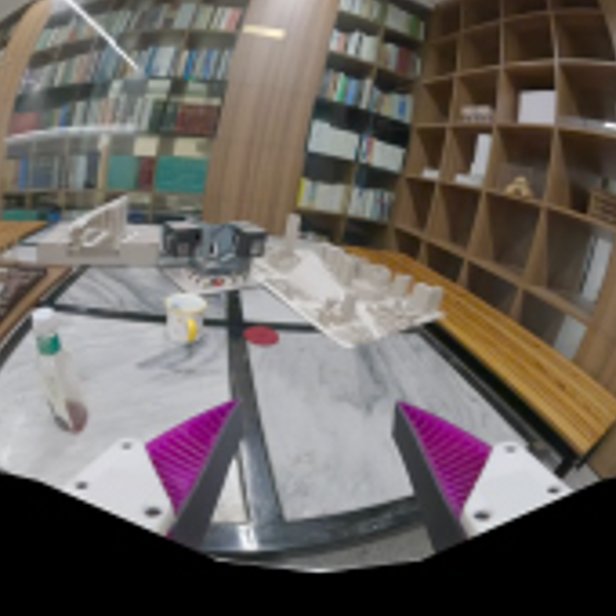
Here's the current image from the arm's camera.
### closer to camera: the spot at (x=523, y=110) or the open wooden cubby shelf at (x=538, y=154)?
That's the spot at (x=523, y=110).

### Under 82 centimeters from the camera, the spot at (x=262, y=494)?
yes

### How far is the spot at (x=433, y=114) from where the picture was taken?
Somewhere near 241.8 centimeters.

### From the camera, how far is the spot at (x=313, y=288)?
Approximately 112.7 centimeters.

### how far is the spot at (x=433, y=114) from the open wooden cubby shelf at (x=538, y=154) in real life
~118.7 centimeters

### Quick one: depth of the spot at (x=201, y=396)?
About 56.5 centimeters.

